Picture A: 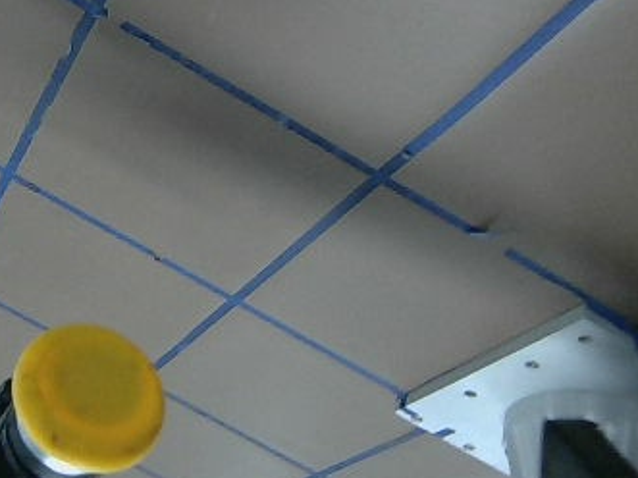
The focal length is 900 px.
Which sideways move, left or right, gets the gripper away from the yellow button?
right

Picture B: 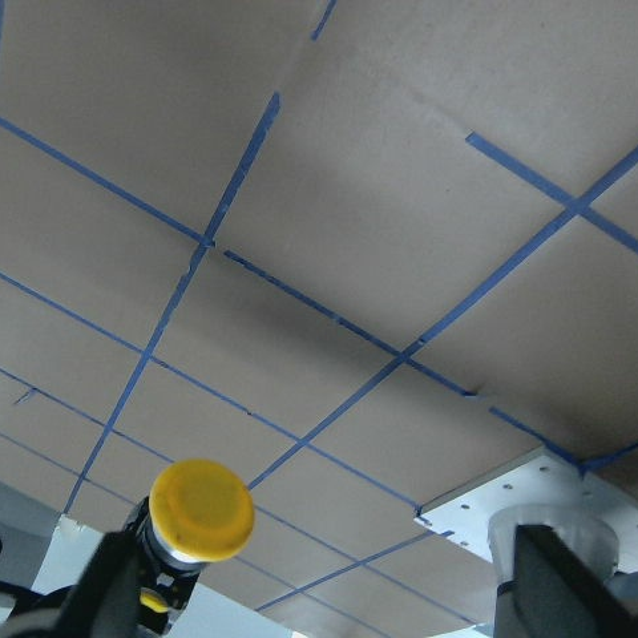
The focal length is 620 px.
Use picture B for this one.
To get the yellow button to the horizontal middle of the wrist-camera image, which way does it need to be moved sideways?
right

